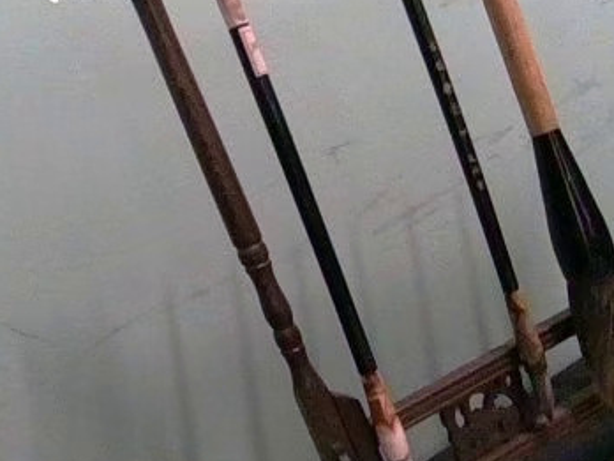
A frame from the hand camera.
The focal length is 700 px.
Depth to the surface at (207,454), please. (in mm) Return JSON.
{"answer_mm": 391}
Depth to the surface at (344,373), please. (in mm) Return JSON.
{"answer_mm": 416}
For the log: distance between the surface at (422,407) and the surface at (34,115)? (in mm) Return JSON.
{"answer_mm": 234}
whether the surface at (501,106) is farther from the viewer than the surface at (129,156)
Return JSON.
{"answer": true}
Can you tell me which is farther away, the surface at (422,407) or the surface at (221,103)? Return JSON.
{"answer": "surface at (221,103)"}
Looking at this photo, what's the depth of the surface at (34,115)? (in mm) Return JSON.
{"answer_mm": 344}
